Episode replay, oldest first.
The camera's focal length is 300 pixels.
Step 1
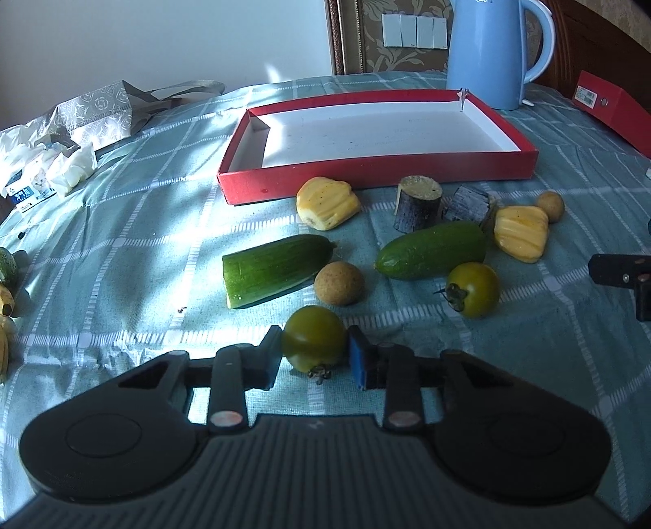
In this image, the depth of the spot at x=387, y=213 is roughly 242 millimeters.
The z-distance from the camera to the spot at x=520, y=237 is 186 millimeters.
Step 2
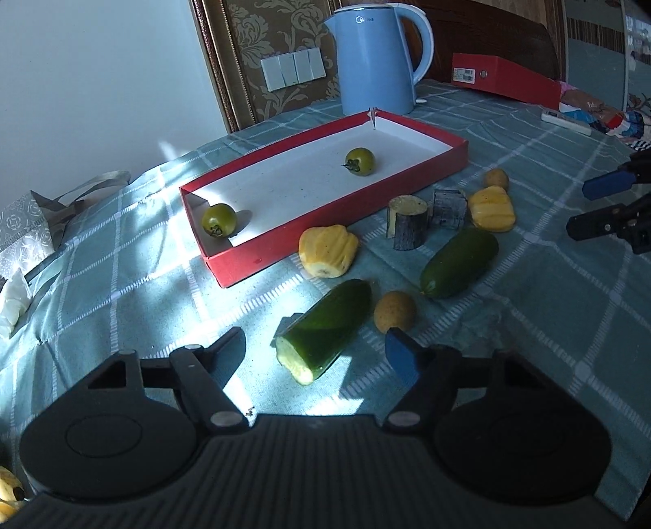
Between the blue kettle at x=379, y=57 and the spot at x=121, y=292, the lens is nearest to the spot at x=121, y=292.
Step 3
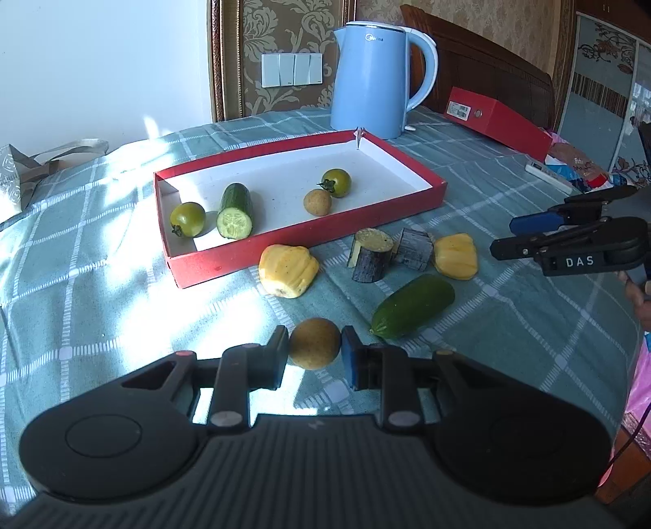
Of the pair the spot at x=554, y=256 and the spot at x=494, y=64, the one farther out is the spot at x=494, y=64.
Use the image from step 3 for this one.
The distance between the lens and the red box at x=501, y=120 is 570 millimeters.
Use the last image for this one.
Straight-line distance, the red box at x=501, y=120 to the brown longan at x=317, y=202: 581 millimeters.
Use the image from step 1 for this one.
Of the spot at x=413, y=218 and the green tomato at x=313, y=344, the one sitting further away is the spot at x=413, y=218.
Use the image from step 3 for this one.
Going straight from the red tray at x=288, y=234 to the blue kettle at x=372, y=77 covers 401 millimeters.
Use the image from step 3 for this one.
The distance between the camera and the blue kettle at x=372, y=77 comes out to 477 millimeters.
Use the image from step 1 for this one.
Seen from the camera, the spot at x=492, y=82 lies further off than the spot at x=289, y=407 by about 243 millimeters.
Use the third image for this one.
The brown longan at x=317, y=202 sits 304 millimeters from the camera.
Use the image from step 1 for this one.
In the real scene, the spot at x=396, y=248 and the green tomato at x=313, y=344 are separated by 82 millimeters, point to point.
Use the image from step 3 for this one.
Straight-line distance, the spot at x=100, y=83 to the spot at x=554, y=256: 826 millimeters.
